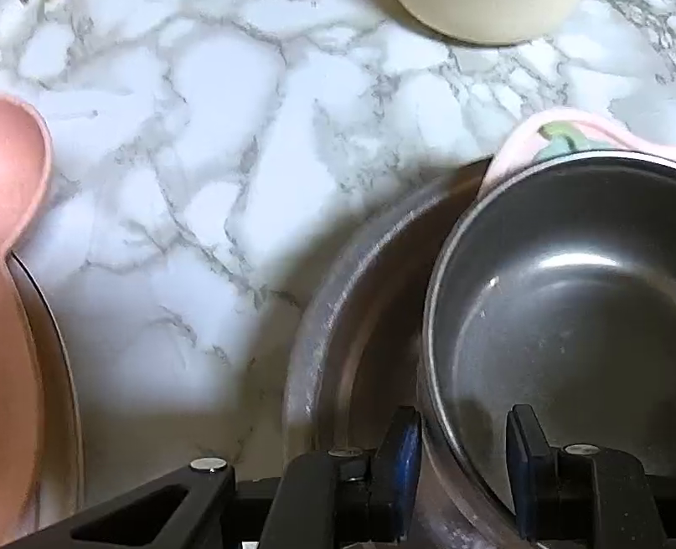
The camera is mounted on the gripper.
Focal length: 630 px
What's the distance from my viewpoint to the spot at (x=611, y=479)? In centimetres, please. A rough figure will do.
Maybe 8 centimetres.
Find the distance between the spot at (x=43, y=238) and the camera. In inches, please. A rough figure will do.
10 inches, roughly.
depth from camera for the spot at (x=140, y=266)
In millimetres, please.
I'd say 249 millimetres.
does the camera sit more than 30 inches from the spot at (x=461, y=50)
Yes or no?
no
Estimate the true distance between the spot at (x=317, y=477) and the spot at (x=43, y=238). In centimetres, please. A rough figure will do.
Just about 21 centimetres.
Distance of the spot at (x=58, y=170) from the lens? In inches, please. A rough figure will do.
It's 11 inches away.
